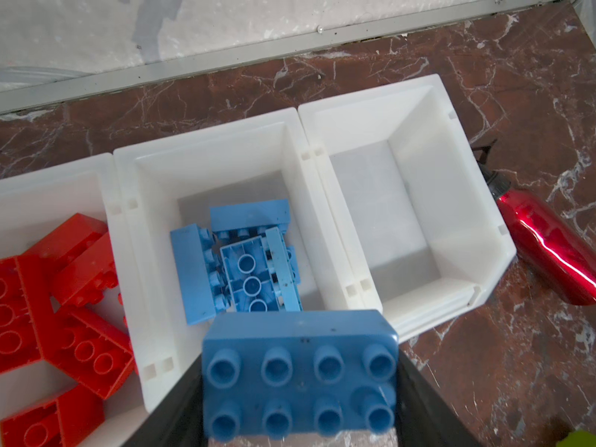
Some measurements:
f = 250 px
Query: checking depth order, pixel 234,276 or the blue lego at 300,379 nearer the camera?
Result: the blue lego at 300,379
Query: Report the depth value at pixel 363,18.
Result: approx. 31.8 cm
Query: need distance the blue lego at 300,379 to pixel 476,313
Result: approx. 24.8 cm
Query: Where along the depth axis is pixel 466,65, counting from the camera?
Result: approx. 30.4 cm
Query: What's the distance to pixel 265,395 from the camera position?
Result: approx. 7.7 cm
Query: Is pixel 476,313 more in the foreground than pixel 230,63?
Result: yes
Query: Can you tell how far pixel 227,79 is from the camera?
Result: approx. 26.2 cm
